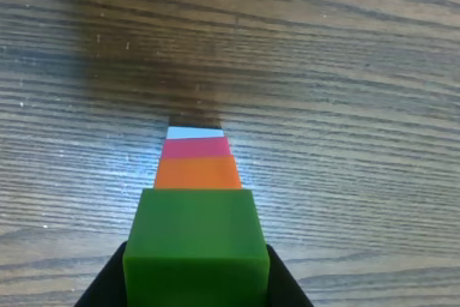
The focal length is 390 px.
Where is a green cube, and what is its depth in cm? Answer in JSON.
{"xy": [197, 259], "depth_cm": 7.3}
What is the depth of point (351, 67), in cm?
17.6
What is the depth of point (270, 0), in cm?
16.6
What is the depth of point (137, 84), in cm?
17.8
